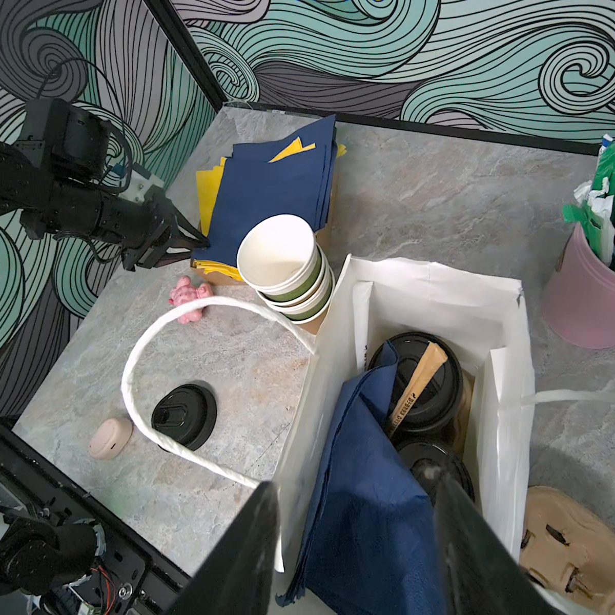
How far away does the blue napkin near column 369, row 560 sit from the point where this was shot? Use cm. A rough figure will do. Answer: It's about 23 cm away.
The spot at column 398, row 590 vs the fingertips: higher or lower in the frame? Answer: The spot at column 398, row 590 is lower in the frame.
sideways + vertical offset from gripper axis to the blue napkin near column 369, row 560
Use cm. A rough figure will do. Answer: It needs 1 cm right and 16 cm down.
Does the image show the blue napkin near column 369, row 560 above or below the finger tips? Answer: The blue napkin near column 369, row 560 appears below the finger tips in the image.
